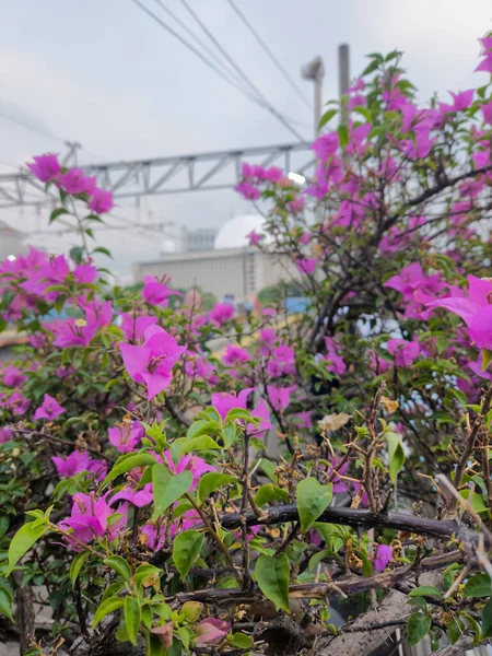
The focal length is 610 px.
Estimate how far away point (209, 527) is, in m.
0.435
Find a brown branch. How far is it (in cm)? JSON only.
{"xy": [327, 588], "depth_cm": 44.0}
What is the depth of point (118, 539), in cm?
46.2
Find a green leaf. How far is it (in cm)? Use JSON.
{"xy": [273, 578], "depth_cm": 43.0}
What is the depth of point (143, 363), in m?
0.477
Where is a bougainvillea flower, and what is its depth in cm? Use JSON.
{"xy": [152, 360], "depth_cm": 47.7}
